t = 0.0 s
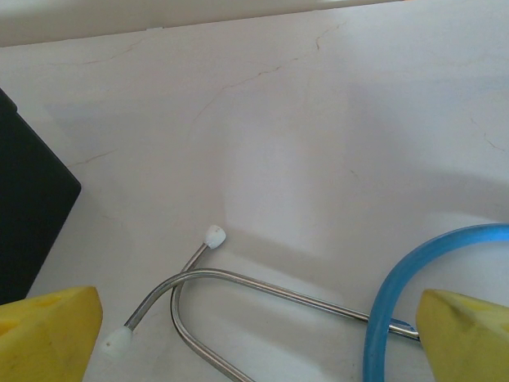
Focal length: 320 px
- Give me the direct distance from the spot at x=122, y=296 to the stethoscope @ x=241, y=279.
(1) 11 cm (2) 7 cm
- 2
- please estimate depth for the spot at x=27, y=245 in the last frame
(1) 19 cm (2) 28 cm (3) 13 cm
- 1
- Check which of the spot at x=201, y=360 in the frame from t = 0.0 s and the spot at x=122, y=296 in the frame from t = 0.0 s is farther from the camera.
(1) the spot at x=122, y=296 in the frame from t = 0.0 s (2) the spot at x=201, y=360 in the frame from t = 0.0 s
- 1
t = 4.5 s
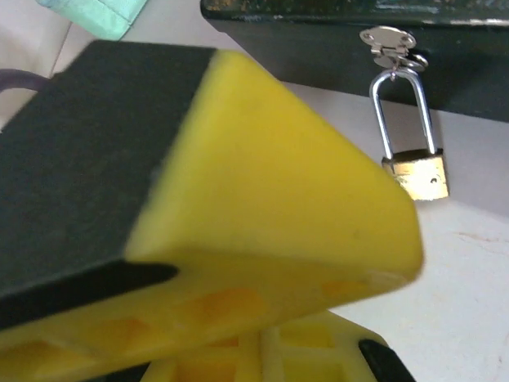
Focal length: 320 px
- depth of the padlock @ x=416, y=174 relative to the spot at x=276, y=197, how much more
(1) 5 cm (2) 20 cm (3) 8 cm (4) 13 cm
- 4
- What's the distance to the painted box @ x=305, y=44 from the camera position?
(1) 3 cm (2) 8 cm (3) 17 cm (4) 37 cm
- 3
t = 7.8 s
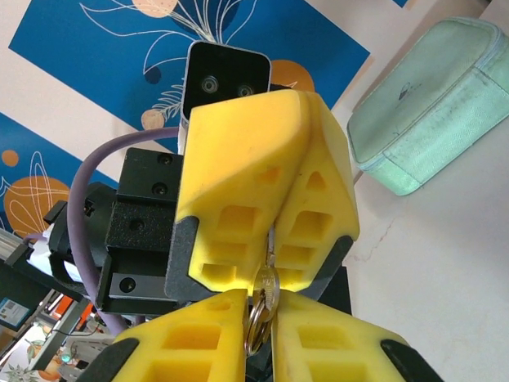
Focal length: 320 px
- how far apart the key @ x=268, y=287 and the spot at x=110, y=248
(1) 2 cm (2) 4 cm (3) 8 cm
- 3
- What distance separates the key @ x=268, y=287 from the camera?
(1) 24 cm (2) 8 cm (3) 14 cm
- 2
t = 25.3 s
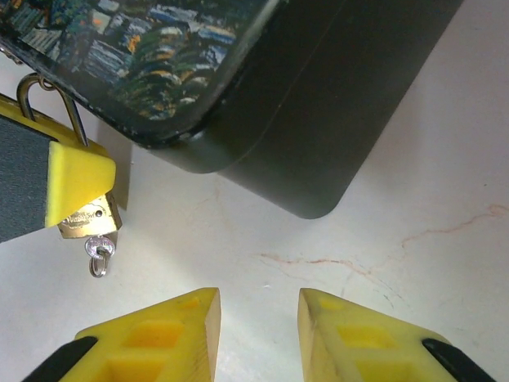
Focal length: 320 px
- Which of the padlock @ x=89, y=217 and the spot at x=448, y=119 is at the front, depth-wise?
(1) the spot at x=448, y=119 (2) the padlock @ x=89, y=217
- 1
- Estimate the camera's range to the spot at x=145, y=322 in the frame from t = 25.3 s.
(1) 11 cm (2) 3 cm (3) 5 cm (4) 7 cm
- 4
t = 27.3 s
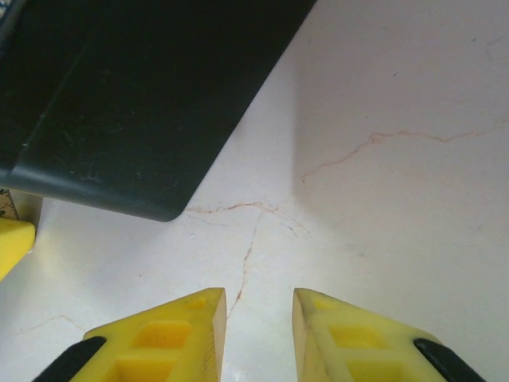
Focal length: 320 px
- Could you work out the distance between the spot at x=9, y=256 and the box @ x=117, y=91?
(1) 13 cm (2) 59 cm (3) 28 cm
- 1
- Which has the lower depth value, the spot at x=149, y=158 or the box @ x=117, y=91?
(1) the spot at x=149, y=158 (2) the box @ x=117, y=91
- 2
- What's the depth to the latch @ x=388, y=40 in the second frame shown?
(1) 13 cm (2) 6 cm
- 1
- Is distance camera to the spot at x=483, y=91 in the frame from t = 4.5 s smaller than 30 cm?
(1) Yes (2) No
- 1
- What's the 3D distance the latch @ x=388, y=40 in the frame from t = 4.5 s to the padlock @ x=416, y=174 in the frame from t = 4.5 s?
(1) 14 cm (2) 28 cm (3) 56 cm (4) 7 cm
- 4
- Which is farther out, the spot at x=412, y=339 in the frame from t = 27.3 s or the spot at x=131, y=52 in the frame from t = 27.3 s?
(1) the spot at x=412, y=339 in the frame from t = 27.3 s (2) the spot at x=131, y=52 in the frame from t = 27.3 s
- 2
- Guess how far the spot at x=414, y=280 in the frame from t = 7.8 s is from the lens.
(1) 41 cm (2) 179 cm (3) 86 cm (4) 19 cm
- 1
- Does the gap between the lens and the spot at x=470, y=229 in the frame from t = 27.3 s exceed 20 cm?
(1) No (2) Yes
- 1
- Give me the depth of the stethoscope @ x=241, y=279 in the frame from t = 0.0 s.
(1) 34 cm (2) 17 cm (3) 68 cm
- 2
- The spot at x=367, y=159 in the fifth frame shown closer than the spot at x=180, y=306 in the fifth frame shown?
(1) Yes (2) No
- 2
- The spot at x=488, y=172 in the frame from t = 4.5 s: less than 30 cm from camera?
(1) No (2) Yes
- 2
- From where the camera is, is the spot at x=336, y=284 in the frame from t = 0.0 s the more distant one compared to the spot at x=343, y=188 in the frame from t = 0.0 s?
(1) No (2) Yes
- 1
